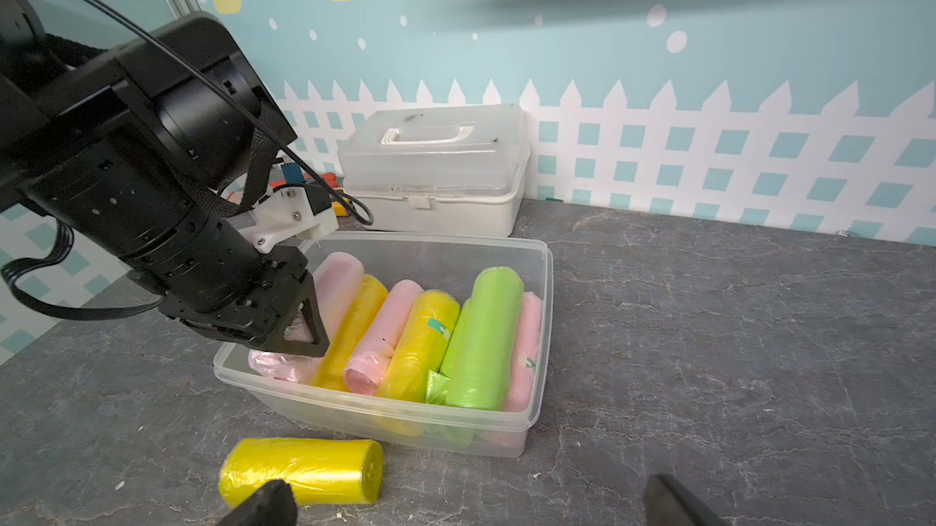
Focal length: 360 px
Q: Quick one, camera's view: which side of the yellow roll at <332, 472> is farther from the gripper, left or right?
A: Left.
Q: If paper is unrolled rightward across the image from beyond both, which of the yellow roll at <332, 472> or the green roll at <479, 385> vanishes under it first?
A: The yellow roll.
